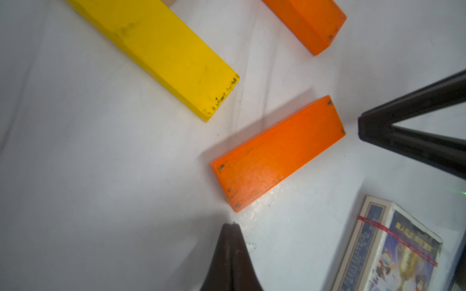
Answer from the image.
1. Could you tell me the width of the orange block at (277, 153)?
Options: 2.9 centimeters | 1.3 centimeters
2.9 centimeters
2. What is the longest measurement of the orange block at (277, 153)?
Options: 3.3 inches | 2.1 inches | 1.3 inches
3.3 inches
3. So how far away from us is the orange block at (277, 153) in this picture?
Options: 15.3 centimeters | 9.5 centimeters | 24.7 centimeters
9.5 centimeters
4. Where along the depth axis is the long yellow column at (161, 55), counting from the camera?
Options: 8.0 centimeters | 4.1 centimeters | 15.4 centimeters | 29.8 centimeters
8.0 centimeters
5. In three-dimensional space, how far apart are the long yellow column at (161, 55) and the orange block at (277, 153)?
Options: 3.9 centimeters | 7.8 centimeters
7.8 centimeters
